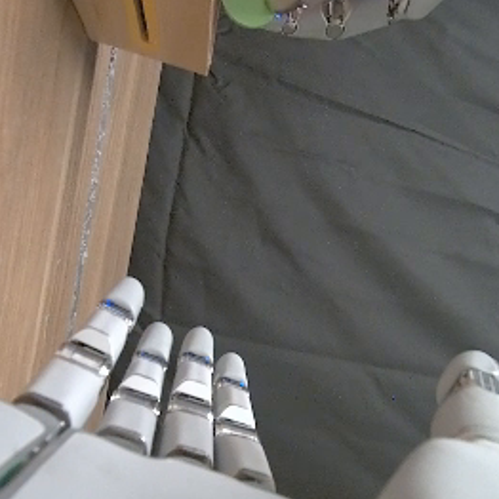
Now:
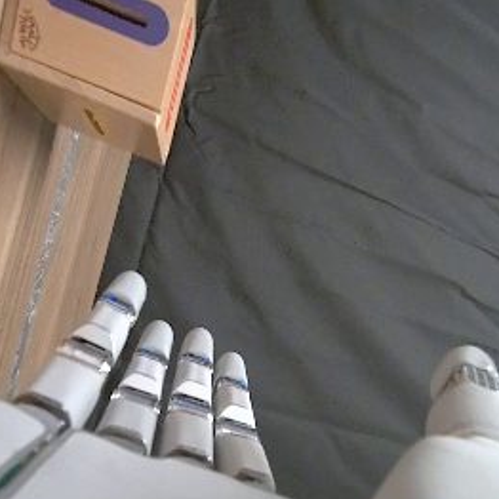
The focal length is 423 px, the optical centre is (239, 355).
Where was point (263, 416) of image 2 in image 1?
[300, 361]
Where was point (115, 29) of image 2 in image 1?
out of view
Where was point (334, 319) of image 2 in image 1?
[367, 257]
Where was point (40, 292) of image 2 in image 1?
[89, 235]
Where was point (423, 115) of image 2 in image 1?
[449, 35]
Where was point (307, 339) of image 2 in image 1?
[341, 281]
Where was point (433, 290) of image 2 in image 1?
[467, 220]
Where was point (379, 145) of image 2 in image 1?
[405, 72]
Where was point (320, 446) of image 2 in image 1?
[361, 386]
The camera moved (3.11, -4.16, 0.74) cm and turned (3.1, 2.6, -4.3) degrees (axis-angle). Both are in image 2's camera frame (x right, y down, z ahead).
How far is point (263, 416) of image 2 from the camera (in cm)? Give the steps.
In image 1: (300, 361)
Lens distortion: small, but non-square pixels can throw off triangulation
Estimated depth ≈ 70.9 cm
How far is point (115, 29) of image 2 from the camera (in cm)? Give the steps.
In image 1: out of view, so can't triangulate
Estimated depth ≈ 22.8 cm
